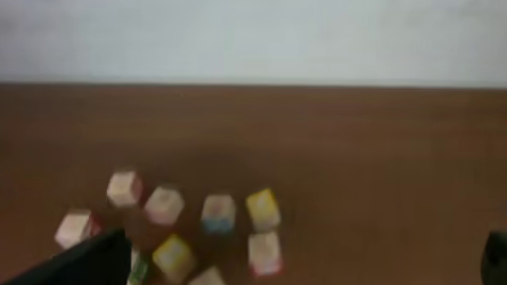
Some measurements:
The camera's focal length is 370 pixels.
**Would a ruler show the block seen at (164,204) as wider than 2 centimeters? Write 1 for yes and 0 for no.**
1

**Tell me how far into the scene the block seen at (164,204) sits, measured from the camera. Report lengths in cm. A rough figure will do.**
Approx. 44 centimeters

